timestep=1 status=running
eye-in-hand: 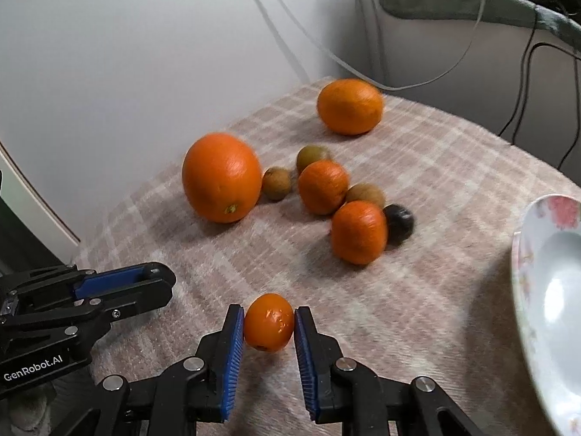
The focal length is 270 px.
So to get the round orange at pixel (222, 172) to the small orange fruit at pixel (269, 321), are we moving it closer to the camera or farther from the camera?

closer

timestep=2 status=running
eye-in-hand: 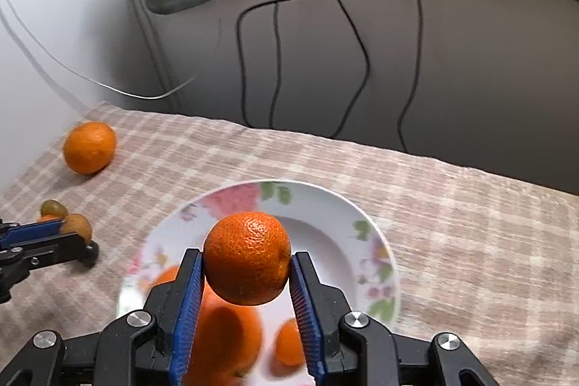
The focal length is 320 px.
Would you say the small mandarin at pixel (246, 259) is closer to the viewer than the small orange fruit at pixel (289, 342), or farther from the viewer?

closer

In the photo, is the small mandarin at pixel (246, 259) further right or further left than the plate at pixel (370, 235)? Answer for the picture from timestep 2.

left

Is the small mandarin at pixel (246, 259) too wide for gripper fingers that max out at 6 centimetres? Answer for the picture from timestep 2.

no

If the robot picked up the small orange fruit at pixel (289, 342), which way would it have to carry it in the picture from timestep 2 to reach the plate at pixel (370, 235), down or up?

up

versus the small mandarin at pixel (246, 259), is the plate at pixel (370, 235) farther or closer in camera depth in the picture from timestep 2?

farther

